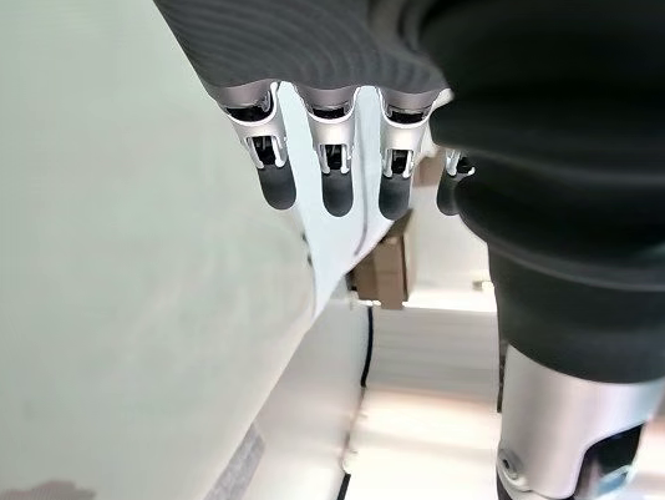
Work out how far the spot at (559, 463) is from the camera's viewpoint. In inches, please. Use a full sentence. The camera is separated from the spot at (559, 463) by 3.5in.
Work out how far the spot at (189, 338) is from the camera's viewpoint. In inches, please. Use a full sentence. The camera is separated from the spot at (189, 338) by 17.0in.
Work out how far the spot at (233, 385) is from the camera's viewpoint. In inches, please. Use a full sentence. The camera is separated from the spot at (233, 385) by 19.5in.
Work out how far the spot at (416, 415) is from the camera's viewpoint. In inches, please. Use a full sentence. The camera is separated from the spot at (416, 415) by 92.5in.
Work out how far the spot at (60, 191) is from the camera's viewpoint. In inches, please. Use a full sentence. The camera is separated from the spot at (60, 191) by 12.5in.
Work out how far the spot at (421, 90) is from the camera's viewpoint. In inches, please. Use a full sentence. The camera is separated from the spot at (421, 90) by 3.4in.
